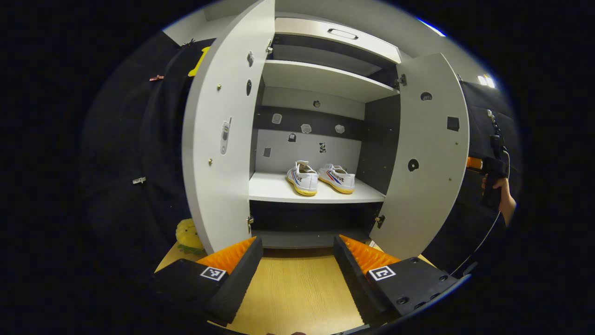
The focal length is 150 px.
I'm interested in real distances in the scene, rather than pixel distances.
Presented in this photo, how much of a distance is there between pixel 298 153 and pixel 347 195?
31.4 cm

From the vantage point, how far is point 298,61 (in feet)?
1.756

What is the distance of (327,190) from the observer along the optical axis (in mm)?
478

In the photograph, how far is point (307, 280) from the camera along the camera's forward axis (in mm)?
372

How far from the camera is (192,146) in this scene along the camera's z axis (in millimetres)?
112

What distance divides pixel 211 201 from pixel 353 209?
64.7 cm

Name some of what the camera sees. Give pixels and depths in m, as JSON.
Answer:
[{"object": "cabinet", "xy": [325, 79], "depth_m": 0.442}]

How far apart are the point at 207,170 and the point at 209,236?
0.305 feet

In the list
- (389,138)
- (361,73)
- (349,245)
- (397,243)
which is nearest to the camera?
(349,245)

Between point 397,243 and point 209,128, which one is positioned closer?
point 209,128

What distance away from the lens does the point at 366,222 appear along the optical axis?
0.516 metres

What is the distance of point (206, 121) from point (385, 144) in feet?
1.848

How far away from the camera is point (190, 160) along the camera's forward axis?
114 millimetres

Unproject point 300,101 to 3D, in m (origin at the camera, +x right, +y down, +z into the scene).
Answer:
(0.013, -0.340, 0.609)

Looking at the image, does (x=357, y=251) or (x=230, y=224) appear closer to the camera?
(x=357, y=251)

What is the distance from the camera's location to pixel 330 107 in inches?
24.84

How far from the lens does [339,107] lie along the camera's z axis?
2.086ft

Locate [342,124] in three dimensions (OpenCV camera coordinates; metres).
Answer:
(0.212, -0.235, 0.654)
